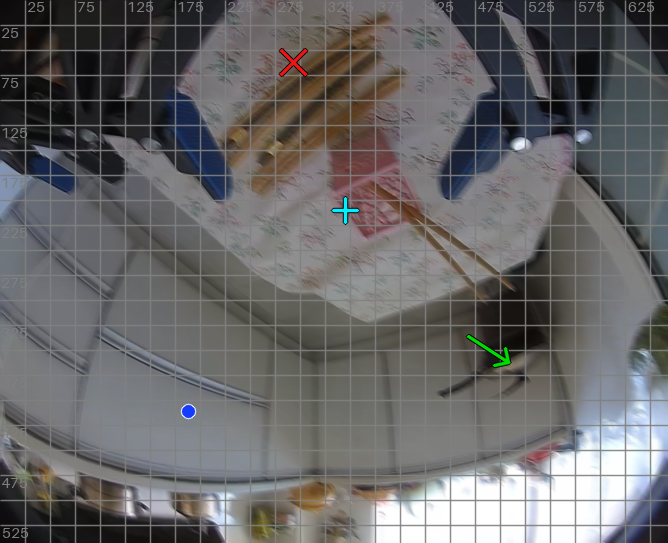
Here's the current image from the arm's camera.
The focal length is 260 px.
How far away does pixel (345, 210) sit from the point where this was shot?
25.5cm.
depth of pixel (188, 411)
61.1cm.
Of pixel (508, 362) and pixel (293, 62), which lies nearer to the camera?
Pixel (293, 62).
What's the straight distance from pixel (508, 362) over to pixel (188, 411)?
105.4cm.
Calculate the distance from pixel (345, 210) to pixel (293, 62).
17.6cm.
